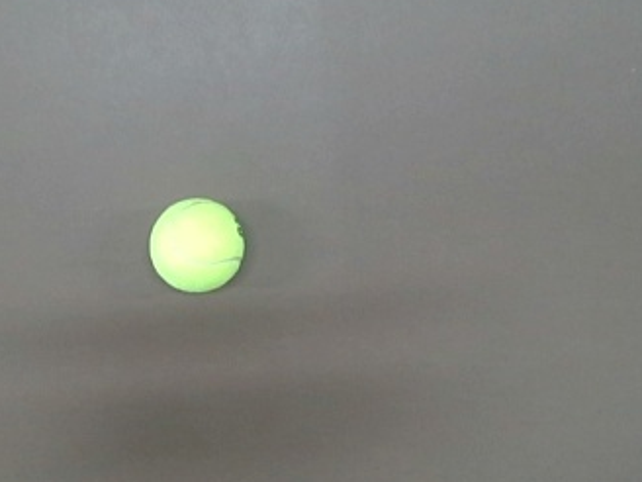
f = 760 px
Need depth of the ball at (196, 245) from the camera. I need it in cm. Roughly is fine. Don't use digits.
fifty-two centimetres
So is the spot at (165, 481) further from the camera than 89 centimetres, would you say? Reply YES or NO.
NO
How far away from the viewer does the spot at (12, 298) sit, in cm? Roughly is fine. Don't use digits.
fifty-four centimetres
